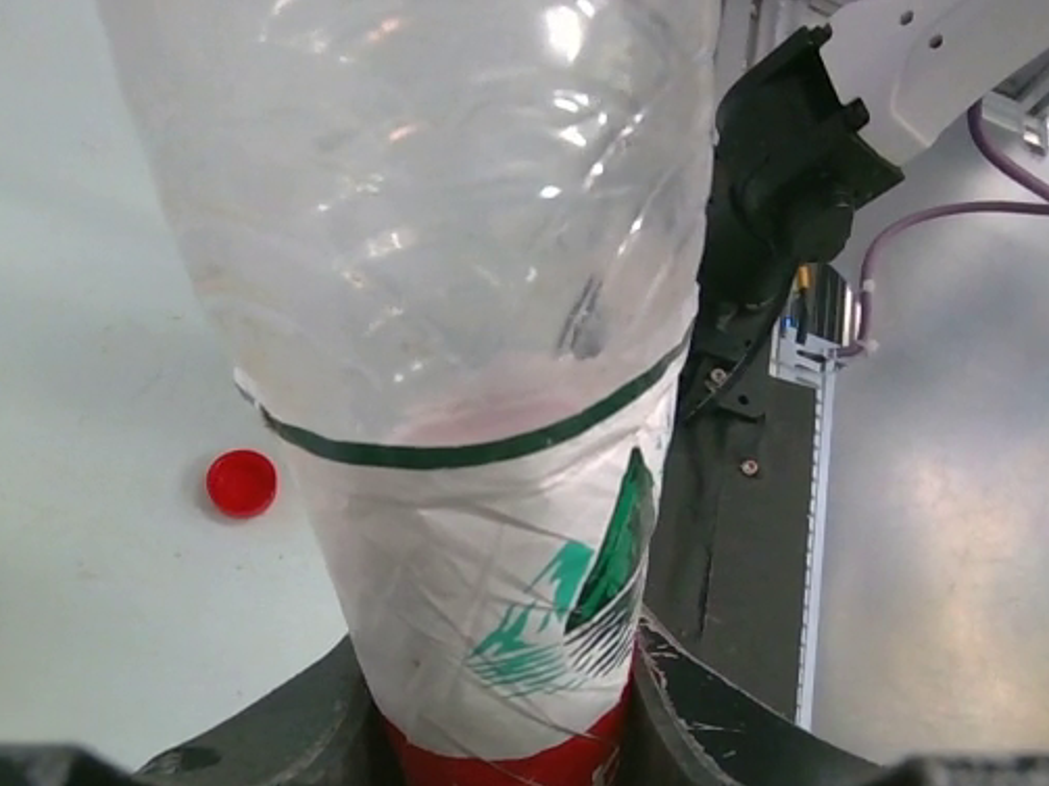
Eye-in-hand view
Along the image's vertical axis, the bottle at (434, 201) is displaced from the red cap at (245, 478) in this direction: up.
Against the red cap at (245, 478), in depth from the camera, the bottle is closer.
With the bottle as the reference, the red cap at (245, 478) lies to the left in the picture.
